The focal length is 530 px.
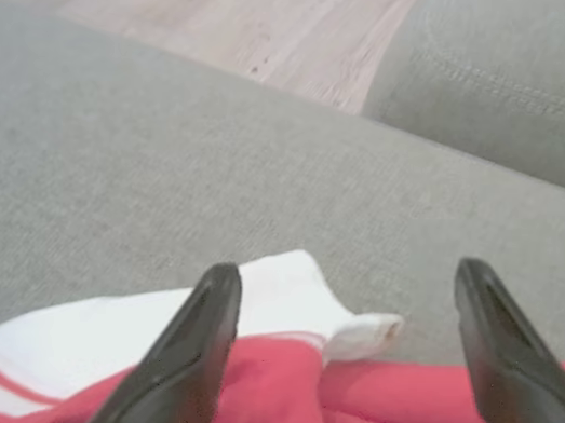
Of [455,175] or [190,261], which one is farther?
[455,175]

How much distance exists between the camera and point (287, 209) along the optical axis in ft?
0.77

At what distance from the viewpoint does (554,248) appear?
0.21 m

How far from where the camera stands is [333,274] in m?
0.21

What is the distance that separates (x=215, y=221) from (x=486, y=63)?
0.789 feet

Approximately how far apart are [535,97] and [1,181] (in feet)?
1.04

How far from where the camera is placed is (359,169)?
0.25m

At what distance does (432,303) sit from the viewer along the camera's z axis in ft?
0.64

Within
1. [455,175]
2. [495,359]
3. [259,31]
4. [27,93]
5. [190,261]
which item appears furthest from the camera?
[259,31]

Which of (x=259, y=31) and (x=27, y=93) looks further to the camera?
(x=259, y=31)

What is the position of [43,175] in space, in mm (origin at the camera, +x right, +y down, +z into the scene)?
(-110, -16, 260)

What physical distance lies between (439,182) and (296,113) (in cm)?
8.6

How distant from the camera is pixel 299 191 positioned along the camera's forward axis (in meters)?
0.24

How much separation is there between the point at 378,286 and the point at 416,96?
0.24m

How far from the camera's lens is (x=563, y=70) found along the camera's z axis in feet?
1.11

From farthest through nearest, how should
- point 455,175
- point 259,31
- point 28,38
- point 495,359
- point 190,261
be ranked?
point 259,31 > point 28,38 > point 455,175 > point 190,261 > point 495,359

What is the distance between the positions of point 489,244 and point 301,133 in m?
0.11

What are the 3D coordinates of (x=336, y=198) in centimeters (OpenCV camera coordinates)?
(2.4, -0.6, 23.7)

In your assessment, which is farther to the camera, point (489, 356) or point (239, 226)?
point (239, 226)

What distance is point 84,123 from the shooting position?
28.4cm

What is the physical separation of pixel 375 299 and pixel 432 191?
6.8cm

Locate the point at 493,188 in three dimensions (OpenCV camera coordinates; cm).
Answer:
(9.8, -1.1, 24.0)

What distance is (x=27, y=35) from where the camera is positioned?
0.35 m
